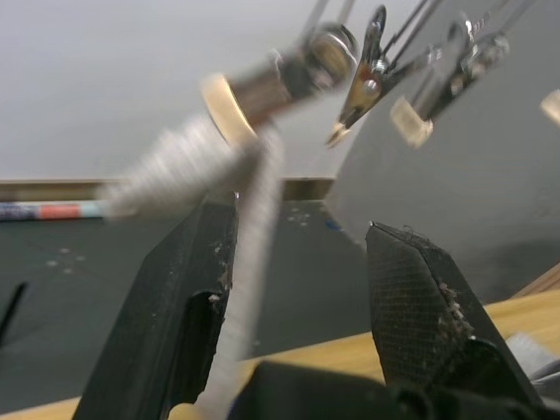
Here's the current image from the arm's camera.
How far back from the lens is the point at (x=381, y=354)? -> 3.2 in
camera to the point at (x=512, y=339) longer than camera to the point at (x=391, y=267)? True or false? -> true
In this picture, how far from the camera is the point at (x=232, y=223)? -> 3.0 in
What is the depth value of the point at (x=231, y=200)? -> 3.3 in
I'd like the distance from the camera to the point at (x=179, y=243). -> 2.8 in
Give the 3D distance separating the point at (x=512, y=339) and the point at (x=231, y=200). -> 13.3 in
distance from camera to the point at (x=407, y=344)? -> 2.8 in
